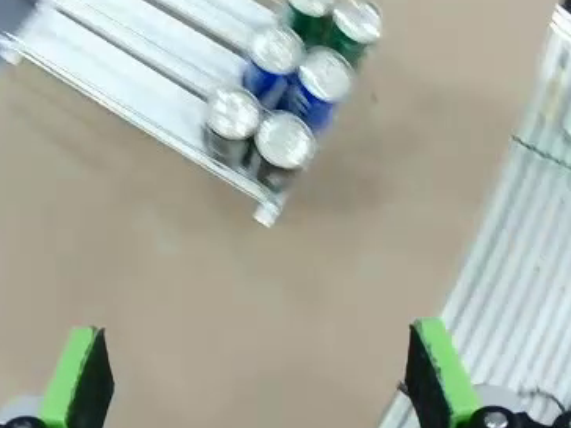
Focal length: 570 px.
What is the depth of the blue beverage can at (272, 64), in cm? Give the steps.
Physical size ≈ 4.4 cm
Edges: (249, 53), (291, 74)
Size in pixels = √((291 − 249)² + (74 − 53)²) = 47 px
Depth = focal length × physical size / size in pixels = 570 × 4.4 / 47 = 53.4 cm
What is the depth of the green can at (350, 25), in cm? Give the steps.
Physical size ≈ 5.3 cm
Edges: (332, 11), (374, 44)
Size in pixels = √((374 − 332)² + (44 − 11)²) = 53 px
Depth = focal length × physical size / size in pixels = 570 × 5.3 / 53 = 57.0 cm
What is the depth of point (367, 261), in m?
0.63
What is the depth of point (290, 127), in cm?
52.4
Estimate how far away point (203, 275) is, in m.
0.60
